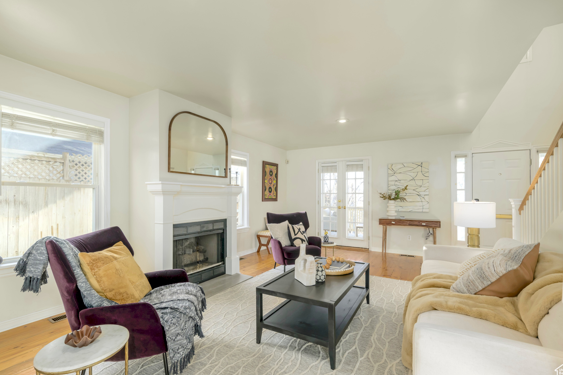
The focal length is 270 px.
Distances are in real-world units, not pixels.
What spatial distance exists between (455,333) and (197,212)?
290 centimetres

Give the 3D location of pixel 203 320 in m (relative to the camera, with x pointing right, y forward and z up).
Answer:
(-0.73, 2.51, -1.25)

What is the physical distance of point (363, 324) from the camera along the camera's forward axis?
2409mm

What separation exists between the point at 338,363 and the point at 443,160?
14.6 ft

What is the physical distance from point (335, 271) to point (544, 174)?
7.29 ft

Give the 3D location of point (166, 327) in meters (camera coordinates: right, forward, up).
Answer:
(-0.69, 1.62, -0.85)

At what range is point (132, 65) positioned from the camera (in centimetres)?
239

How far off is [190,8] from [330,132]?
3.49 m

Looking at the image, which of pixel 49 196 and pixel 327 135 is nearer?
pixel 49 196

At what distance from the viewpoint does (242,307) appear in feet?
9.13

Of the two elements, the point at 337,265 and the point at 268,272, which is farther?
the point at 268,272

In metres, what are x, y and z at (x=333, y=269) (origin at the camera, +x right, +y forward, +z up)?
(0.49, 2.54, -0.79)

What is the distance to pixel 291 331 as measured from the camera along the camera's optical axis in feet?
6.41

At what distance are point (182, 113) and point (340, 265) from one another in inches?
98.2

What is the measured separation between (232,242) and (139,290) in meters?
1.97

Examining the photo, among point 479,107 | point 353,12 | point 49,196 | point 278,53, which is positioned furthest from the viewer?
point 479,107

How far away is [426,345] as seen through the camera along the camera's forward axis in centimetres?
118

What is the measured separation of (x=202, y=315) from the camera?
1.96 meters

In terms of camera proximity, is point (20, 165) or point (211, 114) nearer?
point (20, 165)

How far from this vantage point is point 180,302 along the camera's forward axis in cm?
181

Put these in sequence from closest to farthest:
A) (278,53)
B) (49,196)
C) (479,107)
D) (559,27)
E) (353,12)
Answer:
(353,12) → (278,53) → (49,196) → (479,107) → (559,27)

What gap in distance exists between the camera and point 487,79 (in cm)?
265

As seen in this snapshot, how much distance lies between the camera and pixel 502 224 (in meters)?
4.63
